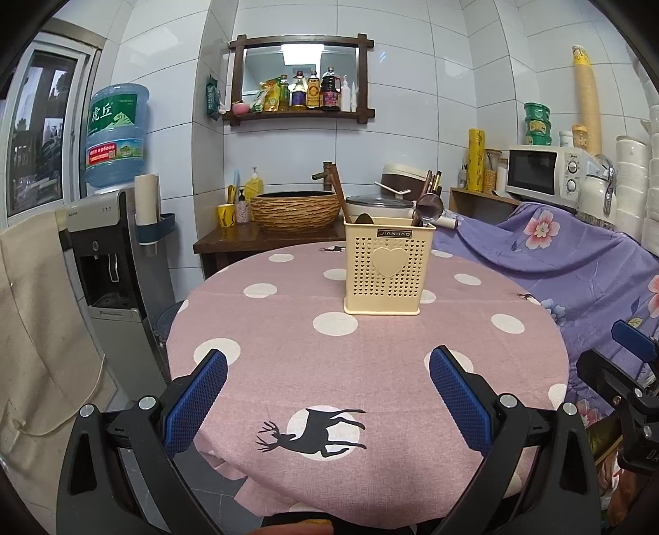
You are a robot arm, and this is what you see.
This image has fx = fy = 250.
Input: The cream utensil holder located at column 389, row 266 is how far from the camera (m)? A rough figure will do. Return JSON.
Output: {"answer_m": 0.39}
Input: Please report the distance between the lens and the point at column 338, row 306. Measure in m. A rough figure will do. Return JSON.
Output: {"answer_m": 0.45}
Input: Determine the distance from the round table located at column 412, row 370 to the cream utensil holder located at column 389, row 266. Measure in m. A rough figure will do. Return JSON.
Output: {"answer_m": 0.16}
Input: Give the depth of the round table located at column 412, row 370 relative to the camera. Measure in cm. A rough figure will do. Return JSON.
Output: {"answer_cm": 30}
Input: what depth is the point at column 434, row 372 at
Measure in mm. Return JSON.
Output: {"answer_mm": 105}
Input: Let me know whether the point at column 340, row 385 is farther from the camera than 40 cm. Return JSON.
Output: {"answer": false}
